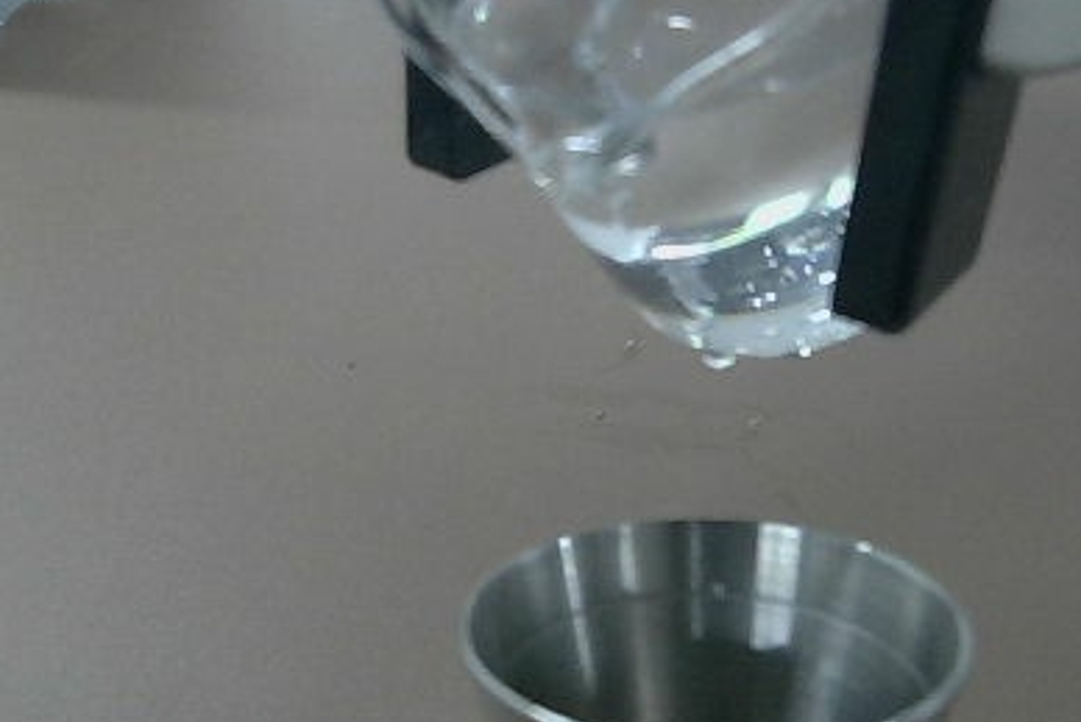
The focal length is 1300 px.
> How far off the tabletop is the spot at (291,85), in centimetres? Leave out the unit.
0.0
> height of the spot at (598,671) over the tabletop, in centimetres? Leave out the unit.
15.7
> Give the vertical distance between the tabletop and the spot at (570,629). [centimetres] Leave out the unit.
16.2
